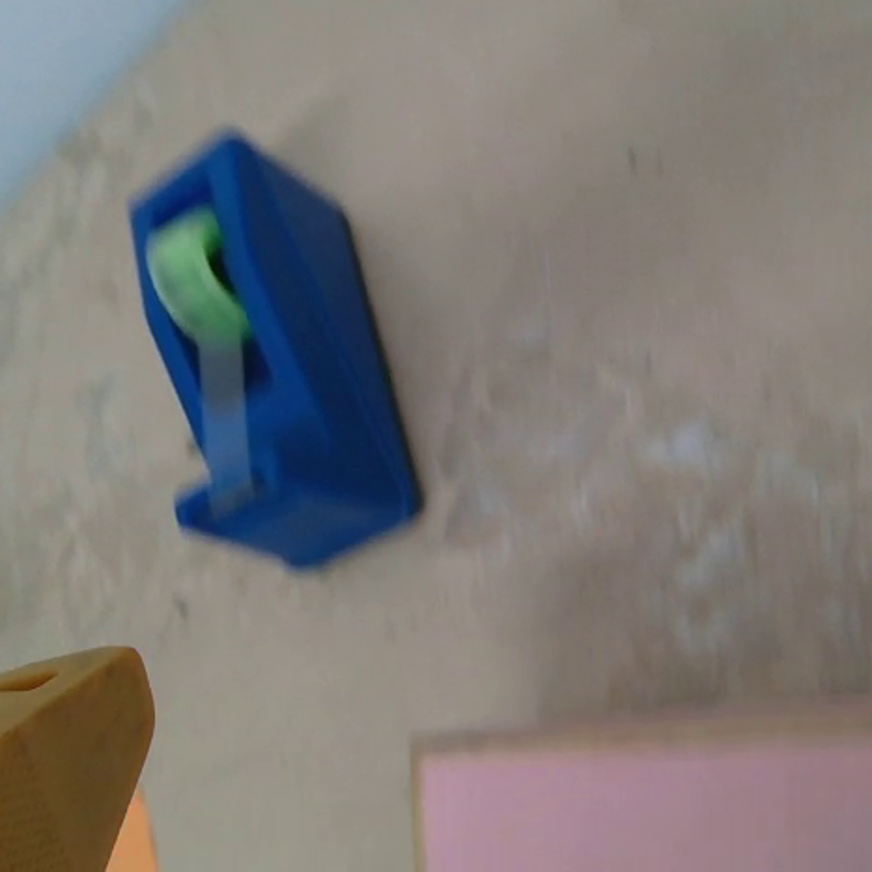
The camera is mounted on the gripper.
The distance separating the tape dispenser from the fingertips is 181 mm.
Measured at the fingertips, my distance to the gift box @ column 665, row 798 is 75 mm.
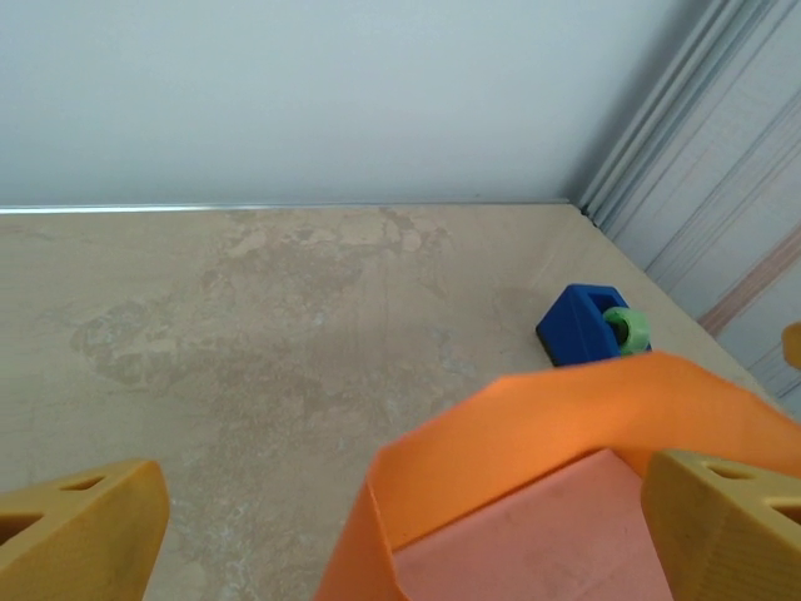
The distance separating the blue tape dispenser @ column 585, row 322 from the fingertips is 382 mm.
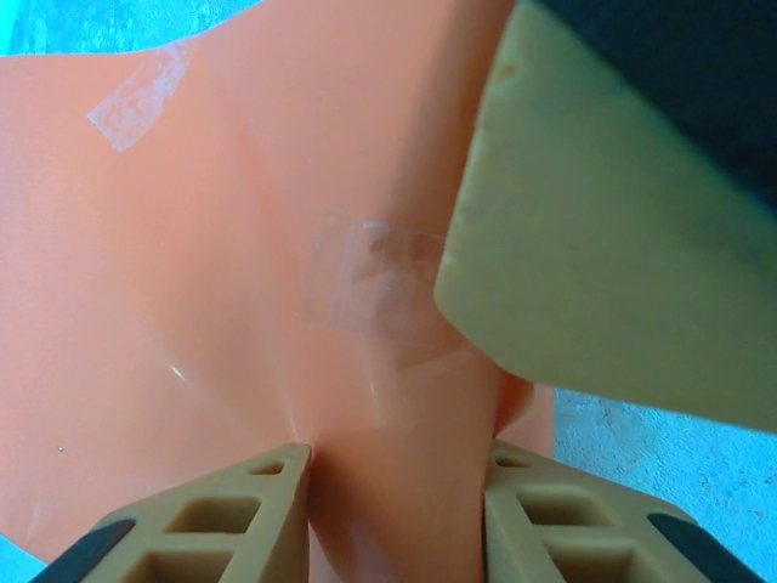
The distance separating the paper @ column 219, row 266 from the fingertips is 56 mm.
